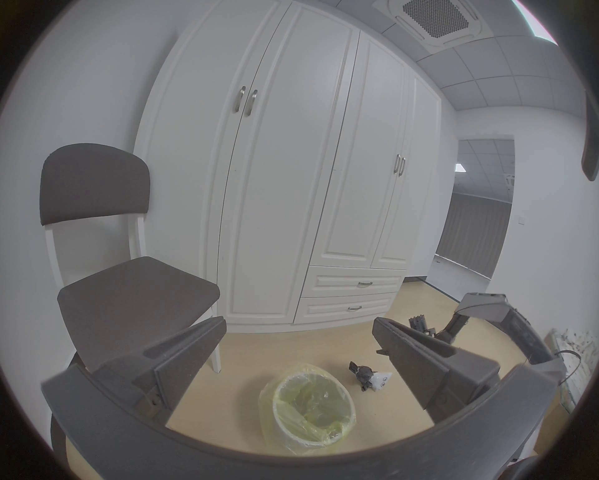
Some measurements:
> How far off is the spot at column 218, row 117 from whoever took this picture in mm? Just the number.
455
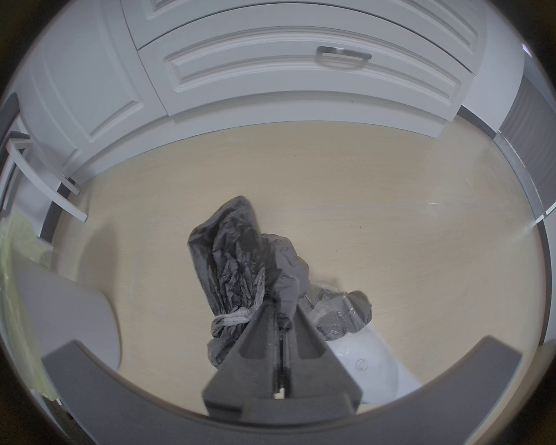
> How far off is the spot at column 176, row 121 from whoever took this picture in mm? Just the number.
293
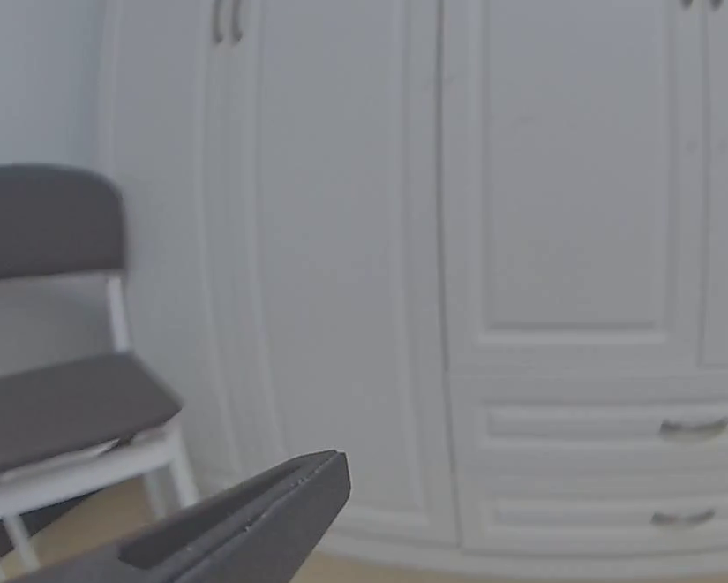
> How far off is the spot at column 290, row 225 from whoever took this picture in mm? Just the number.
800
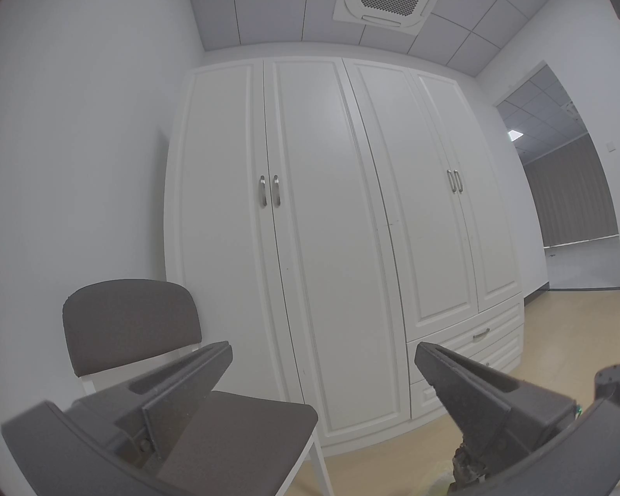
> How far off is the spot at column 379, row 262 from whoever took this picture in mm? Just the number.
679
